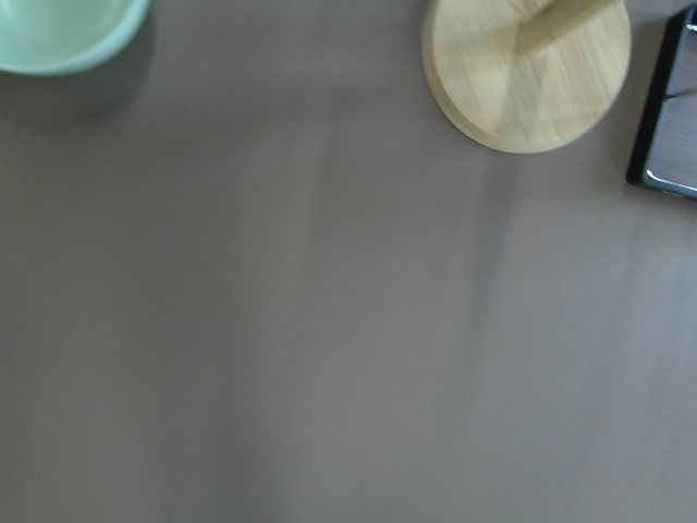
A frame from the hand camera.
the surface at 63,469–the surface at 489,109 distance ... 15.5 inches
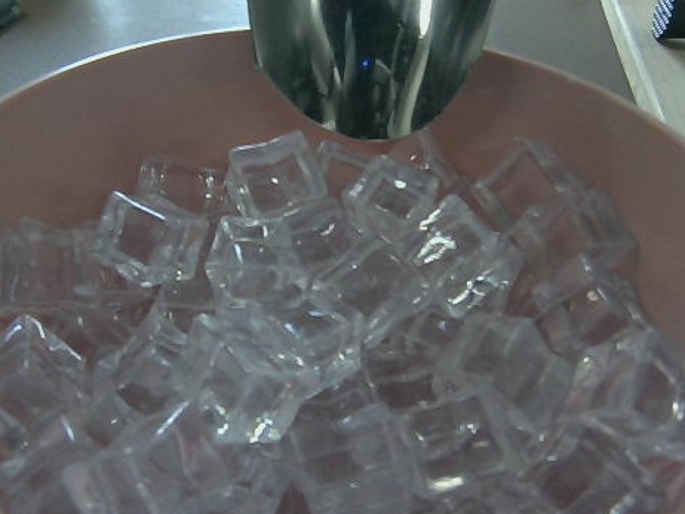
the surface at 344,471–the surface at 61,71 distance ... 5.9 inches
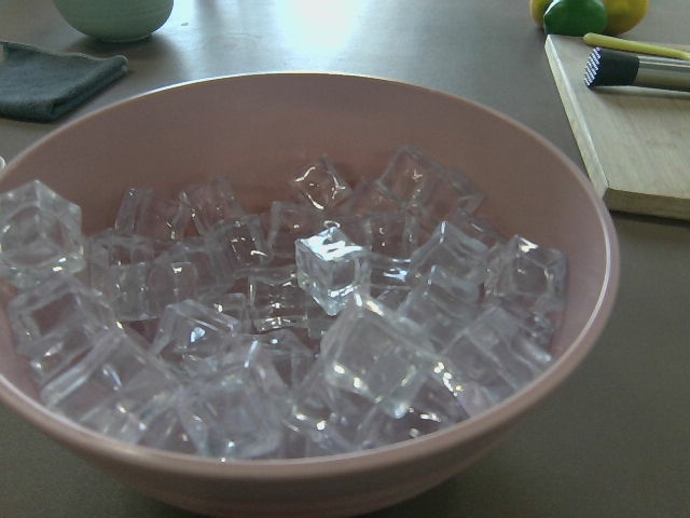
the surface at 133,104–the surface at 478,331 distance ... 6.8 inches
